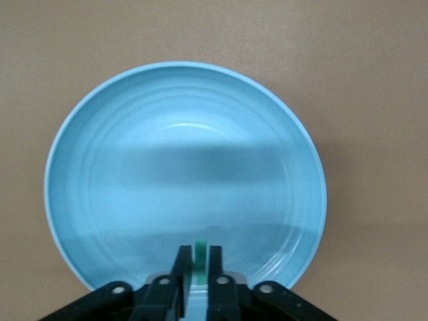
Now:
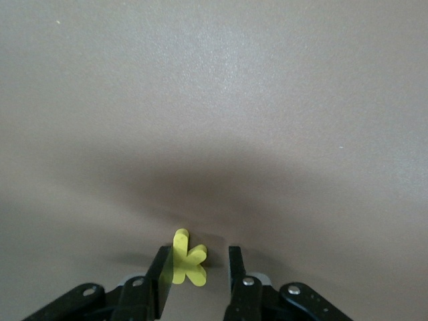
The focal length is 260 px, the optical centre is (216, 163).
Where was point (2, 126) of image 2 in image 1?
[380, 87]
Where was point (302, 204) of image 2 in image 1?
out of view
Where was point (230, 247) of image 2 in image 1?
on the gripper
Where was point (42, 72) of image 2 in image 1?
[406, 26]
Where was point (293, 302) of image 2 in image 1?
on the gripper
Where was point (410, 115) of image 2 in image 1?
out of view
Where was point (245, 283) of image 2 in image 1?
on the gripper
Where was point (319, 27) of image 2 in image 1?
out of view
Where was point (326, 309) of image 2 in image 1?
on the gripper
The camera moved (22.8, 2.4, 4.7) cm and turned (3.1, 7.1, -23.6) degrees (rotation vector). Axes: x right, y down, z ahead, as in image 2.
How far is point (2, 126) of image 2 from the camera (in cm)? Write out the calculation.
Match in image 1: (380, 87)
Lens distortion: small
Corrected for the turn = (380, 87) rotated by (-3.1, -7.1, 23.6) degrees = (350, 166)
Disparity in x = 350 - 2 = 348 px
Pixels from centre = 350 - 216 = 134 px
Depth = (focal length × move right - pixels from centre × move ahead) / disparity = (260 × 22.8 - 134 × 4.7) / 348 = (5928 - 629.8) / 348 = 5298.2 / 348 = 15.2 cm
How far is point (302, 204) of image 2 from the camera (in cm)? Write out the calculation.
Match in image 1: out of view, so can't triangulate
Estimated depth ≈ 15.9 cm
